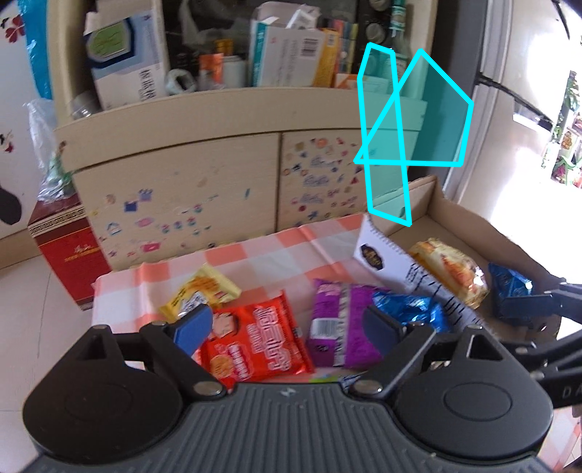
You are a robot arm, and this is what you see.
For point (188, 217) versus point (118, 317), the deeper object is point (188, 217).
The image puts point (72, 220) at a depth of 41.9 centimetres.
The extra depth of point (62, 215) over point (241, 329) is 15.3 centimetres.
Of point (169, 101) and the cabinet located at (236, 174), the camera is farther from the cabinet located at (236, 174).
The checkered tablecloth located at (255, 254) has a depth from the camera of 37.6 centimetres.
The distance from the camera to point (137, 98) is 23.9 centimetres.
